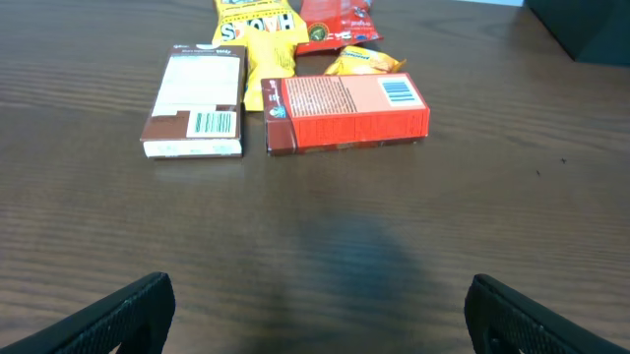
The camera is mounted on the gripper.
Input: Please say if the small yellow packet at (270,49) is on the left or right of the tool.
Output: left
Input: For the hand to aim right at the small yellow packet at (270,49), up or down according to its camera?
Output: up
Input: how far in front of the tool tip is the small yellow packet at (270,49), along the approach
In centimetres, please.
Output: 28.0
